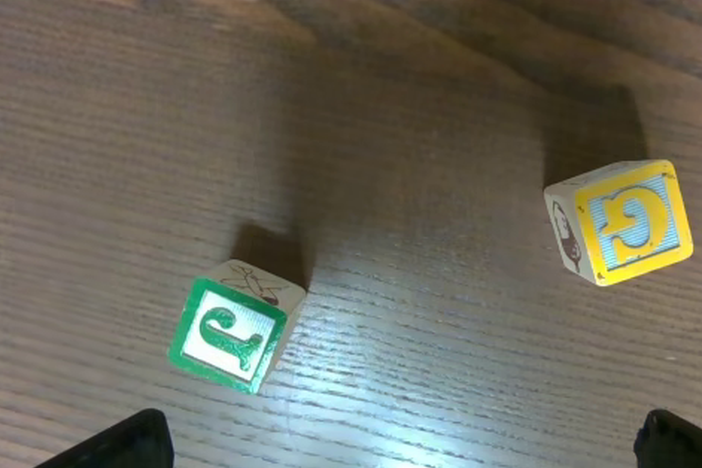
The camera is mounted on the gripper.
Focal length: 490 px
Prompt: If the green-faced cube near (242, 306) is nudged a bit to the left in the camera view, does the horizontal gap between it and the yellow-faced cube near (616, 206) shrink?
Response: no

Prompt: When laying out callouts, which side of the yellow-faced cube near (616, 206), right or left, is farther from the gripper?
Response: right

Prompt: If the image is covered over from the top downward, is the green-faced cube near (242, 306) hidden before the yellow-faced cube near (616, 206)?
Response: no

